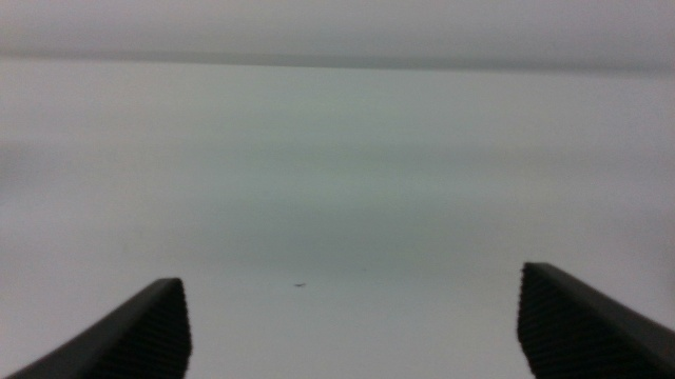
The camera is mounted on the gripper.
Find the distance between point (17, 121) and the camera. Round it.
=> 48 cm.
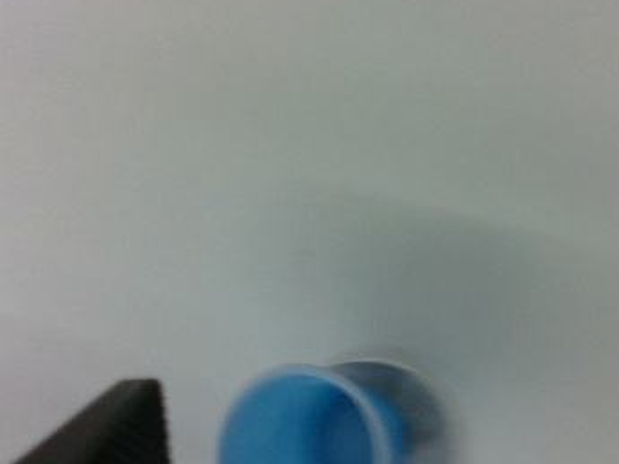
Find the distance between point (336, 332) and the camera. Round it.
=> 38 cm.
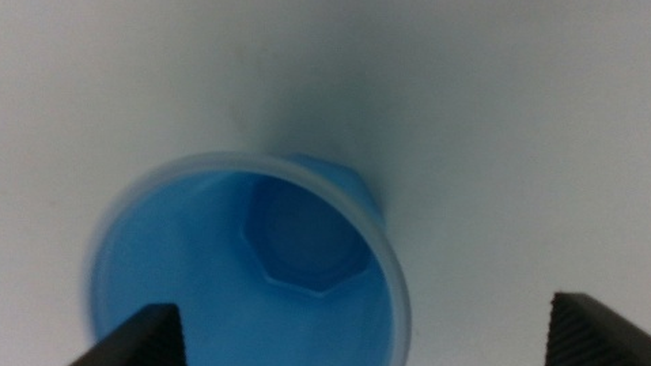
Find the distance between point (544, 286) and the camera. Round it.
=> 18 cm.
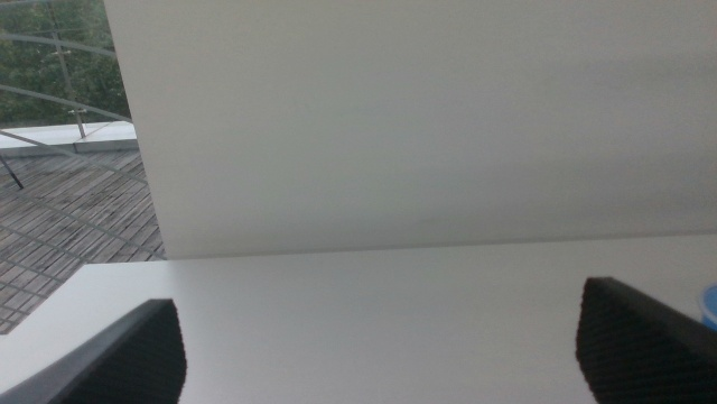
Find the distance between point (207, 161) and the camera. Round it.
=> 62 cm.
